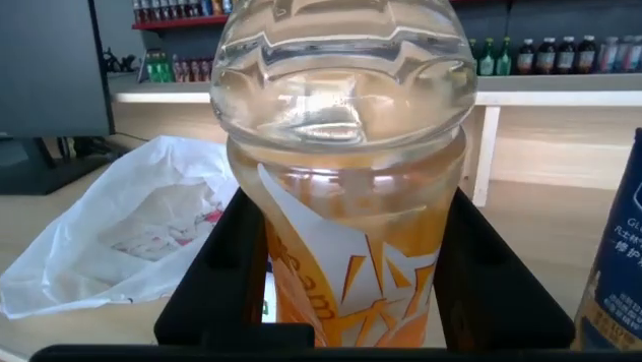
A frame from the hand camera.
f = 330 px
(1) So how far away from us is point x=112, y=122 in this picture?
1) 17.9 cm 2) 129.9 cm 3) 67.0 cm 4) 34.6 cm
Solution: 3)
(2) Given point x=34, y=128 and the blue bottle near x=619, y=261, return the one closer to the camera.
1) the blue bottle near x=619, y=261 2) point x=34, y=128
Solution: 1)
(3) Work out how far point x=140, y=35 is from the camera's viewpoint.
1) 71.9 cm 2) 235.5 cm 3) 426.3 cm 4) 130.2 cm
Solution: 2)
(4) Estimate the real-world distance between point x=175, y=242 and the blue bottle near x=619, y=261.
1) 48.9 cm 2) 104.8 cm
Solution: 1)
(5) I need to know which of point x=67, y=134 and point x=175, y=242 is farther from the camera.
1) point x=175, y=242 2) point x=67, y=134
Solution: 2)
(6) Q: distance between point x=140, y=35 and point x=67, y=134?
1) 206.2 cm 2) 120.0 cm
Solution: 1)
